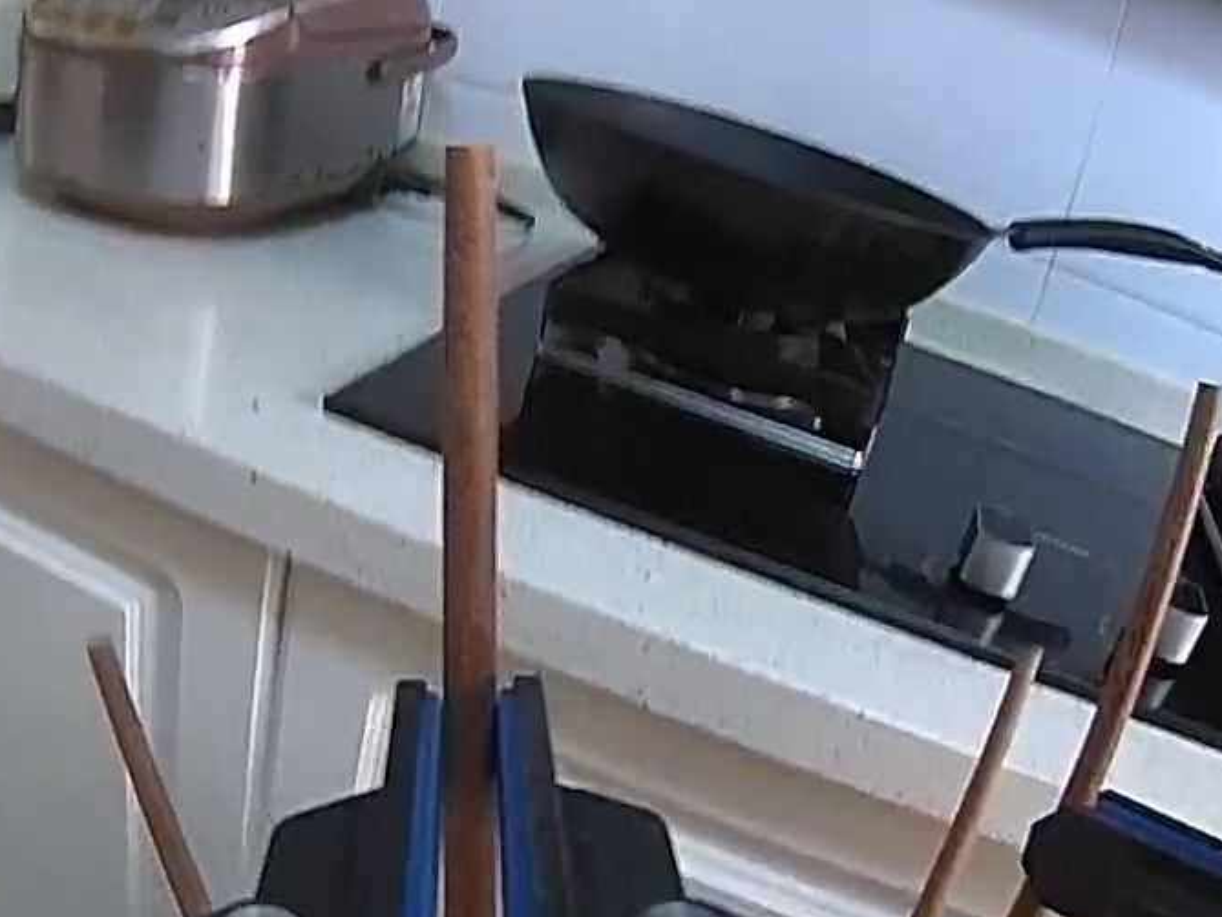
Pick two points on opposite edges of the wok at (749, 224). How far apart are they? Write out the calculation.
Physical span ≈ 24.0 cm
Edges: (538, 150), (938, 290)
Span in the image = √((938 - 538)² + (290 - 150)²) = 424 px
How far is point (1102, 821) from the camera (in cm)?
15.6
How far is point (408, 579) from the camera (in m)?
0.492
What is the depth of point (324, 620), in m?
0.555
